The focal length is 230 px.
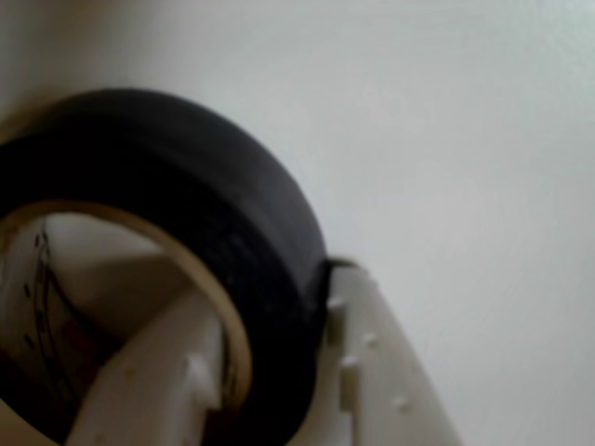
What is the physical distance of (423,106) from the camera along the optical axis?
80 mm

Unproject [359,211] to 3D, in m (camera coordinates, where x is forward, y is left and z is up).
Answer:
(0.093, -0.028, 0.005)

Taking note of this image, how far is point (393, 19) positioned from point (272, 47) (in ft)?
0.129

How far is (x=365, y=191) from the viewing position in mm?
90

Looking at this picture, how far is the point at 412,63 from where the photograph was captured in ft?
0.248

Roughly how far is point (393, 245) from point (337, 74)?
0.069 m

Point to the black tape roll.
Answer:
(232, 214)

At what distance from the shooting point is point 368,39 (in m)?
0.075

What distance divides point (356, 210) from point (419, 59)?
0.178 feet

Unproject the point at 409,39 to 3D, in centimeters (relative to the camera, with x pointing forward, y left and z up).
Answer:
(7.3, -3.8, 5.9)

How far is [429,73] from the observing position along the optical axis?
76 mm

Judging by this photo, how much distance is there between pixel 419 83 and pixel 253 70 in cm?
5.7

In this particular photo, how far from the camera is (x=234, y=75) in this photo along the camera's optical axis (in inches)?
3.18

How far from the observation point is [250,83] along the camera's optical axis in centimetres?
8.1

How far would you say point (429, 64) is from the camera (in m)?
0.075
